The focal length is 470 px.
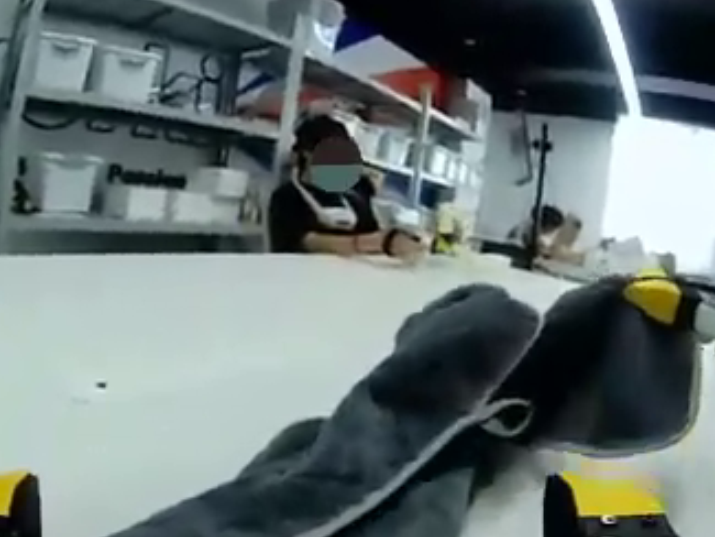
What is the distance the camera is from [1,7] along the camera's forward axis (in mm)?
1631

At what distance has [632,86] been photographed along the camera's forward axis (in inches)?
154.90

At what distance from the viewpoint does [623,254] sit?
3143 mm

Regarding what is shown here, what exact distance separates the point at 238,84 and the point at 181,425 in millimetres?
3105

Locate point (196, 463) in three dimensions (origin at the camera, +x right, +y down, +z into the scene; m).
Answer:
(-0.098, 0.124, 0.264)

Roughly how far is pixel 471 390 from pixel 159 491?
197mm

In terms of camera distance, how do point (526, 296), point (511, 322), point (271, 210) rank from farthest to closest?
point (271, 210), point (526, 296), point (511, 322)

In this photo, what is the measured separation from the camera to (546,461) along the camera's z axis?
33.5 centimetres

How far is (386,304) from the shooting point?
847mm

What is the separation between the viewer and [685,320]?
281 mm

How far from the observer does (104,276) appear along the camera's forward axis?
70.2cm

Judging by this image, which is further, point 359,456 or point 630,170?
point 630,170

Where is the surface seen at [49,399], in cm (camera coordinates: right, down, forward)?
(-22.9, 10.0, 28.7)

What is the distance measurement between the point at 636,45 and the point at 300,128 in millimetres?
4176

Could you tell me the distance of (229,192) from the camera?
8.158 ft

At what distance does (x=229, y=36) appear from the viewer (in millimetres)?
2425

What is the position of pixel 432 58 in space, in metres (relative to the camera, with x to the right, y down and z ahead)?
(0.903, -2.353, 4.873)

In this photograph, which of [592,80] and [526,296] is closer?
[526,296]

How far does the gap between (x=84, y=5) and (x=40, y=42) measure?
589 mm

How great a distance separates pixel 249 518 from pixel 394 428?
0.106 m

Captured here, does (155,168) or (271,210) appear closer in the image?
(271,210)

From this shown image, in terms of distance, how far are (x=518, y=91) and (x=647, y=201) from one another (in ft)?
7.280

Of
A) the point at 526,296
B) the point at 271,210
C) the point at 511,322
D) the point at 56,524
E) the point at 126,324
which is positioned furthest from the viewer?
the point at 271,210
